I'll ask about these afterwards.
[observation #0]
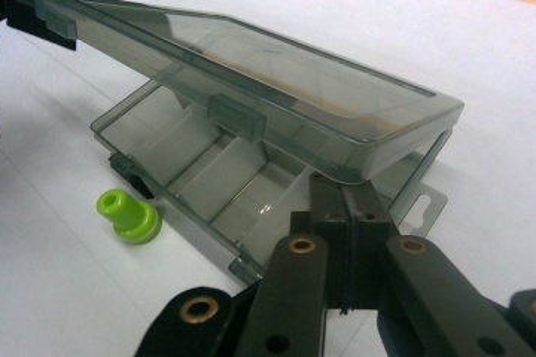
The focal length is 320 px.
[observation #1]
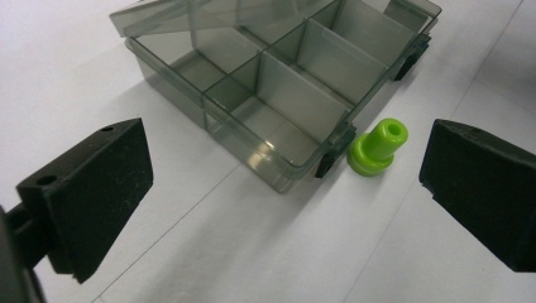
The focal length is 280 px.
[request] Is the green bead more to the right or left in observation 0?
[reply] left
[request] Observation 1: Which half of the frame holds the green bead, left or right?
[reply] right
